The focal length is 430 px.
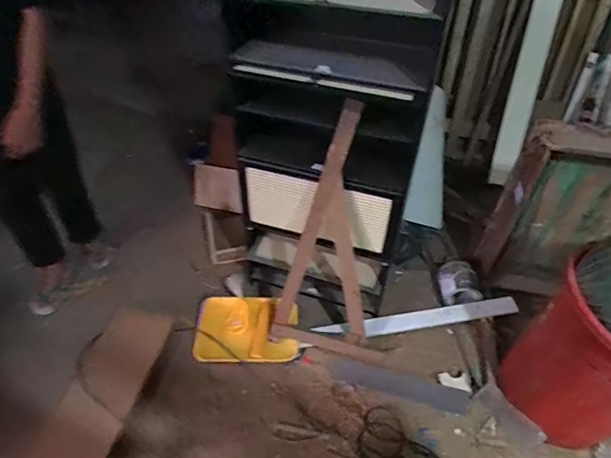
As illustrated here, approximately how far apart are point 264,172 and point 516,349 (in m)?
1.152

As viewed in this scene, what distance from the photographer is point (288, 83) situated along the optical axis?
1.324 meters

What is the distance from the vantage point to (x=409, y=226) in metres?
2.170

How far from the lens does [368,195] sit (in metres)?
1.464

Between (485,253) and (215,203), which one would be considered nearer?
(485,253)

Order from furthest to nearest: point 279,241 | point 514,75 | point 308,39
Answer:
point 514,75 → point 279,241 → point 308,39

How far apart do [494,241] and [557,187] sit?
32.2 centimetres

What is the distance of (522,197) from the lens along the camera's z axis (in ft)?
5.586

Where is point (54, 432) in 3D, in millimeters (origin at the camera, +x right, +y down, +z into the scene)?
(-902, 730, 1544)

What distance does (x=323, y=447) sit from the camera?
1509 mm

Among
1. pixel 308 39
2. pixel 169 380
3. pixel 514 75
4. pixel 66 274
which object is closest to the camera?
pixel 308 39

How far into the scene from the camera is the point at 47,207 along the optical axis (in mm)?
2055

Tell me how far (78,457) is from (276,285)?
3.164ft

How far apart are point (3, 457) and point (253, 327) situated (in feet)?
3.345

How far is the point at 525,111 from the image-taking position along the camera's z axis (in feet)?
8.486

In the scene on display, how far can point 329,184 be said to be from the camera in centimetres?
141.1

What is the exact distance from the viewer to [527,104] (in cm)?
257.7

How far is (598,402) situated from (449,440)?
505 mm

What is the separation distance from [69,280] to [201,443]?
1044mm

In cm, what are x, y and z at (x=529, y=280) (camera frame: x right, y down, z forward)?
(102.1, 23.5, 196.1)

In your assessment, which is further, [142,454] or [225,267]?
[225,267]

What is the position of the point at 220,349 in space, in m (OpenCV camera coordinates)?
(-0.340, 0.482, 1.712)

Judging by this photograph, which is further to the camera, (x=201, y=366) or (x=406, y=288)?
(x=406, y=288)
